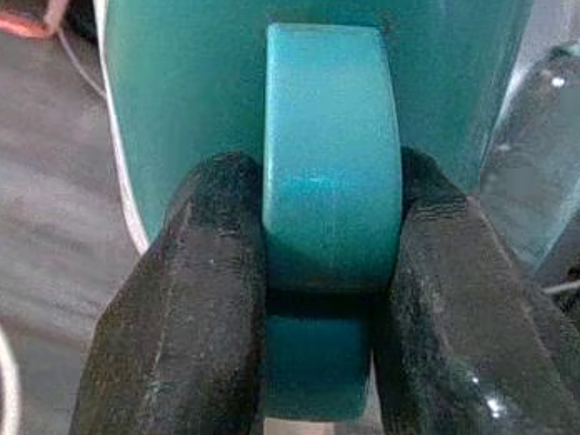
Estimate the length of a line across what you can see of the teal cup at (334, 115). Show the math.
Physical size ≈ 7.2 cm
Endpoints: (101, 43), (480, 160)
Size in the image = √((480 - 101)² + (160 - 43)²) = 397 px
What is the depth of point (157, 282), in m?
0.065
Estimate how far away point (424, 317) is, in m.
0.062
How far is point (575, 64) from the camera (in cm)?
38.6
